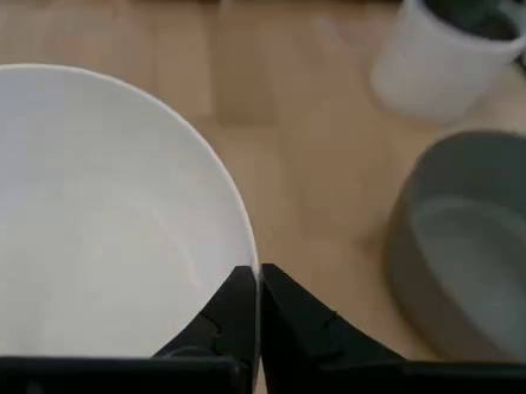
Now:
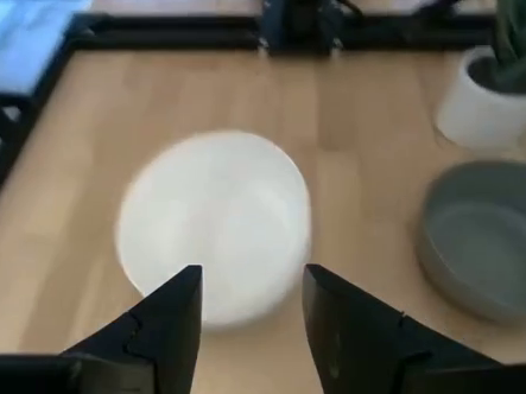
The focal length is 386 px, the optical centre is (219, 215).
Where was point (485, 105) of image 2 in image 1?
[449, 52]
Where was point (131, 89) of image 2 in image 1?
out of view
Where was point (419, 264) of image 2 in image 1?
[396, 303]
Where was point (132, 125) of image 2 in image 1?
out of view
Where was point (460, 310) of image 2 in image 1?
hidden
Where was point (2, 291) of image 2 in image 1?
out of view
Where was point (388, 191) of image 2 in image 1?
[330, 186]
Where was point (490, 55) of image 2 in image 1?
out of view
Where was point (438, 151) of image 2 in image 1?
[383, 124]
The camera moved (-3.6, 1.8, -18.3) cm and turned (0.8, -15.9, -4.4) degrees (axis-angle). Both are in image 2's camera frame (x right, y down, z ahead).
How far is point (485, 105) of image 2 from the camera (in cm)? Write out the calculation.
In image 1: (449, 52)
Lens distortion: small
Corrected for the turn = (449, 52) rotated by (-0.8, 15.9, 4.4) degrees = (642, 45)
Parallax in x = 642 - 485 = 157 px
Pixels from centre = 642 - 219 = 423 px
Depth = (focal length · move right - pixels from centre · move ahead) / parallax = (386 · (-3.6) - 423 · (-18.3)) / 157 = (-1389.6 - (-7740.9)) / 157 = 6351.3 / 157 = 40.5 cm
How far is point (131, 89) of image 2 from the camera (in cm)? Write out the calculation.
In image 1: out of view, so can't triangulate
Estimated depth ≈ 55.7 cm
